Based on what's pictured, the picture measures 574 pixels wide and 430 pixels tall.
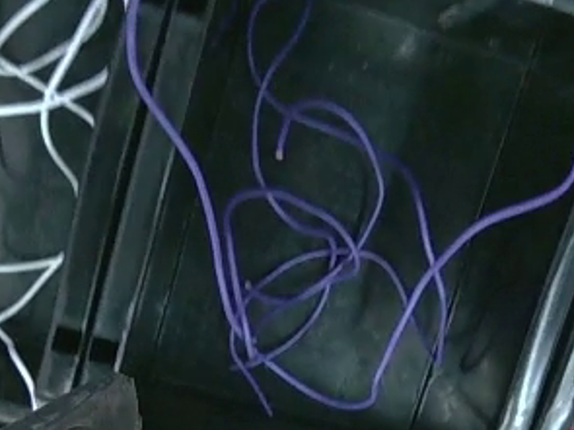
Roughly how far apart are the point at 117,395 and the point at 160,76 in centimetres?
8.3

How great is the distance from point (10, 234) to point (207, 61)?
11.1cm

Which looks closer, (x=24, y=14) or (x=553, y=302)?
(x=553, y=302)

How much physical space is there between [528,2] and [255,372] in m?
0.156

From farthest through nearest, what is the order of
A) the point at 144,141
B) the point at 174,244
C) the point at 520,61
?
the point at 520,61 > the point at 174,244 > the point at 144,141

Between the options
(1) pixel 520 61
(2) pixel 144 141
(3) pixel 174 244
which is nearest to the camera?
(2) pixel 144 141

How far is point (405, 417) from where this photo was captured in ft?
0.908

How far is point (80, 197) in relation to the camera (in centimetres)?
19.3

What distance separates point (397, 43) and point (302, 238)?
74mm

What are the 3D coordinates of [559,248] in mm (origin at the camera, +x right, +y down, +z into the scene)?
(72, 9, 195)

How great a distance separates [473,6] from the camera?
212 millimetres

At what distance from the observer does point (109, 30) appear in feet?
0.853

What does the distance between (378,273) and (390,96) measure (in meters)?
0.062

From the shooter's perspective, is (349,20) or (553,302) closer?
(553,302)

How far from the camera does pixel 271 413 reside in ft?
0.898

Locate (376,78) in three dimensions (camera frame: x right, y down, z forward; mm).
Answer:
(31, -46, 265)

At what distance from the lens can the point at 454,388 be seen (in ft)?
0.822

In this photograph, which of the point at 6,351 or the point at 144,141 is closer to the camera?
the point at 144,141

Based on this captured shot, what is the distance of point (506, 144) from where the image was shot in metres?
0.262

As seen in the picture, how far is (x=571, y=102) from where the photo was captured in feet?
0.708

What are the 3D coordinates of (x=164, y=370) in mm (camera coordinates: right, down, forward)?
(-44, 56, 274)

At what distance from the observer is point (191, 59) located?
18.8 centimetres

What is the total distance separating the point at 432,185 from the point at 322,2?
0.072 metres
